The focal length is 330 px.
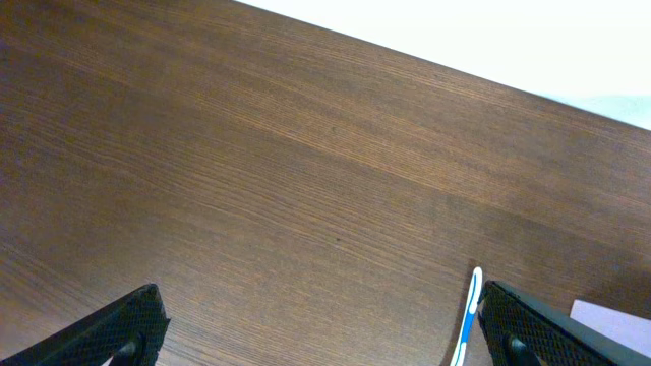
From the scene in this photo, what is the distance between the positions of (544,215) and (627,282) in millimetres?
113

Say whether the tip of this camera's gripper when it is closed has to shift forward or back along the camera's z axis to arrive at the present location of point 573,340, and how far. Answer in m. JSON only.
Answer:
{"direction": "back", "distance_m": 0.033}

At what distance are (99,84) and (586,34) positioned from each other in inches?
20.90

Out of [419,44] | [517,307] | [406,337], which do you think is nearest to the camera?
[517,307]

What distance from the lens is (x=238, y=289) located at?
1.190 feet

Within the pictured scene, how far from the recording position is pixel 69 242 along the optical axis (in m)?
0.369

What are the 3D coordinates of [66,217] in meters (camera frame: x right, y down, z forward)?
(-0.298, 0.038, 0.374)

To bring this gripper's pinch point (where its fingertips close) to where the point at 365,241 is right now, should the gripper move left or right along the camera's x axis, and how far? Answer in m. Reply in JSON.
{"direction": "right", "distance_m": 0.044}

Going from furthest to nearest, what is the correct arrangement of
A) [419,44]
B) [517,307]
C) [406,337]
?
[419,44] → [406,337] → [517,307]

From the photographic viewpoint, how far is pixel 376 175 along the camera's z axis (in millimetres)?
382

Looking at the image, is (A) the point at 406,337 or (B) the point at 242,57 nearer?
(A) the point at 406,337

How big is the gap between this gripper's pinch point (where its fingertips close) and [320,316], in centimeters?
28.6

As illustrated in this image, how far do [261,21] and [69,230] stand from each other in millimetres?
334

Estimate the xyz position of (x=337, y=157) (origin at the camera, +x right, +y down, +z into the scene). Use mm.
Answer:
(11, -31, 385)

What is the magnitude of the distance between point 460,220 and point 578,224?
136mm

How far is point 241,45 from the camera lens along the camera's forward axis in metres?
0.405

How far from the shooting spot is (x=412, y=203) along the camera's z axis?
377mm

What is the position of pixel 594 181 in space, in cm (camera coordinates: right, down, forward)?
(31.1, -0.3, 38.1)

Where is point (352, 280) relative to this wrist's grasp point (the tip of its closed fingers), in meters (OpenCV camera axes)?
(0.029, 0.072, 0.269)

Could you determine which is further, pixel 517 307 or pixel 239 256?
pixel 239 256

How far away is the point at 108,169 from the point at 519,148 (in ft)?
1.582

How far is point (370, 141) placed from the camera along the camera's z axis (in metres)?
0.388

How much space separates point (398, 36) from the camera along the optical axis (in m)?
0.387

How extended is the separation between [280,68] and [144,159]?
7.57 inches

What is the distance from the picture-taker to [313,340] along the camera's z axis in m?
0.355

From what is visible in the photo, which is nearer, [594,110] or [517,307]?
[517,307]

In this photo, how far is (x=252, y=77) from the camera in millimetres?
399
